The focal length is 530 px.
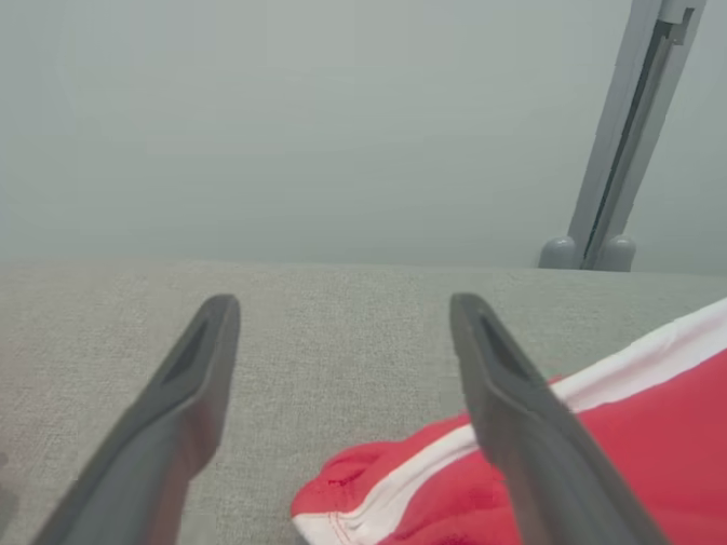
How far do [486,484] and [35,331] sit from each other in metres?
0.258

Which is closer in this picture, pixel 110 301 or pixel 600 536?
pixel 600 536

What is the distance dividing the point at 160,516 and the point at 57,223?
682 mm

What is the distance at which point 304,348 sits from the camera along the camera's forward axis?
288 mm

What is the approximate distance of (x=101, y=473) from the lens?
0.066 meters

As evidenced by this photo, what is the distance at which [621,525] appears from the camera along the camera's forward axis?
61mm

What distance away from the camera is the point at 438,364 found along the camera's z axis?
0.279 m

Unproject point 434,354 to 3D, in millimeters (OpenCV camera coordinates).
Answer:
(37, 43, 286)

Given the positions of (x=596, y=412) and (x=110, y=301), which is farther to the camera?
(x=110, y=301)

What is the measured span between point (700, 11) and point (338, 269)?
0.450m

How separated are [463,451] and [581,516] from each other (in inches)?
5.36

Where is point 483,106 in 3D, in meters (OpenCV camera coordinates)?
(0.127, -0.175, 0.556)

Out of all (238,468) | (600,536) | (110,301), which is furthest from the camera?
(110,301)

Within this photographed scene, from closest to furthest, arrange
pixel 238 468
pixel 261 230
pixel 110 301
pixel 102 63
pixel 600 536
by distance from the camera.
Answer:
1. pixel 600 536
2. pixel 238 468
3. pixel 110 301
4. pixel 102 63
5. pixel 261 230

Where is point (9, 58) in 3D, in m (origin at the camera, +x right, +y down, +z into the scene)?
(-0.370, -0.223, 0.529)

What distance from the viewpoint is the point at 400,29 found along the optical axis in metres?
0.513

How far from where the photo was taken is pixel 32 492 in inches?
8.34

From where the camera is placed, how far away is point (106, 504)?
6.3 cm

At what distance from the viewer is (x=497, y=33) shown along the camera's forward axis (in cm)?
51.4

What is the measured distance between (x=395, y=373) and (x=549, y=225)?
0.437 metres

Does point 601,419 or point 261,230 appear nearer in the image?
point 601,419

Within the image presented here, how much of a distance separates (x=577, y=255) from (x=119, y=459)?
0.671 meters

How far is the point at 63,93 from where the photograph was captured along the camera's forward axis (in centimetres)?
55.1
